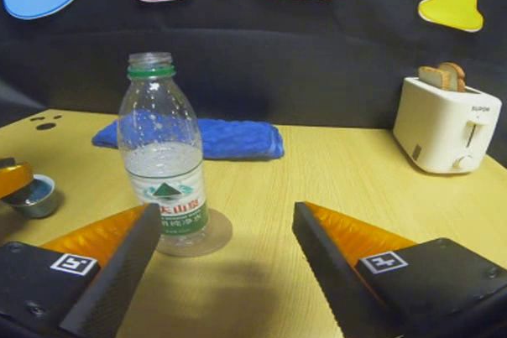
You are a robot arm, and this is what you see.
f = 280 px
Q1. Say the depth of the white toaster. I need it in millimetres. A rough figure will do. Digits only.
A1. 322

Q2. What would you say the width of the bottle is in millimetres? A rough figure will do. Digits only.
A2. 64

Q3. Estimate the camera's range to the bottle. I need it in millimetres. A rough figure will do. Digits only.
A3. 195

